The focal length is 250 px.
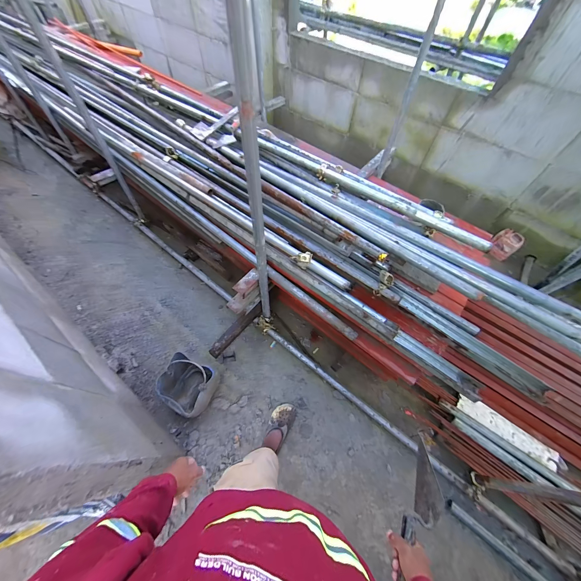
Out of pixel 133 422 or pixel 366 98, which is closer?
pixel 133 422

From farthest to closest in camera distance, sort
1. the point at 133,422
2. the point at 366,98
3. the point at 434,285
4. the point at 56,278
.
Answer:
1. the point at 366,98
2. the point at 56,278
3. the point at 434,285
4. the point at 133,422

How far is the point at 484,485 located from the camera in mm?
1229

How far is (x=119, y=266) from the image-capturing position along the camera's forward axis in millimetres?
1885

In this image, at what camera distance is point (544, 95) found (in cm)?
149.7

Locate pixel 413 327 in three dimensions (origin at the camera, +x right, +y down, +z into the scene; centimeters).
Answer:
(58.9, 17.7, 120.1)

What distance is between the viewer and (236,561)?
0.688 feet

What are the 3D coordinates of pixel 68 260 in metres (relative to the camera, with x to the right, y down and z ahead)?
(-1.656, -0.224, 1.871)

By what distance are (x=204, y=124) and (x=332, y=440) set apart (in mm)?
1963

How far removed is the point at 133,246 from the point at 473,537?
266.6cm

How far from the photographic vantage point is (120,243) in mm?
1950

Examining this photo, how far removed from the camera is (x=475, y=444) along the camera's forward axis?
1.325 meters

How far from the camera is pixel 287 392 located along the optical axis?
150.8 centimetres

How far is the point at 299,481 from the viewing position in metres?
1.281

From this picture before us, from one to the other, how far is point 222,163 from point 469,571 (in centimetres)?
230.0

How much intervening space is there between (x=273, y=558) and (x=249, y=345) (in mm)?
1422

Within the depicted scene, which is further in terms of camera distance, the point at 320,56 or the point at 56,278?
the point at 320,56

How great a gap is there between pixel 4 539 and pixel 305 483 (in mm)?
1144

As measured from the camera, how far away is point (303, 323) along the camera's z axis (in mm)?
1705

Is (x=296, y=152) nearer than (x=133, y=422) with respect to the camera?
No

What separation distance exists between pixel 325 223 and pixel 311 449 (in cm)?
118.9

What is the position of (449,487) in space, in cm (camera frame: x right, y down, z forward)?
(80.1, 99.3, 126.2)

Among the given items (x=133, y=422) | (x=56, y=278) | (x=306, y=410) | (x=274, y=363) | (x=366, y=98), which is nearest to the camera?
(x=133, y=422)
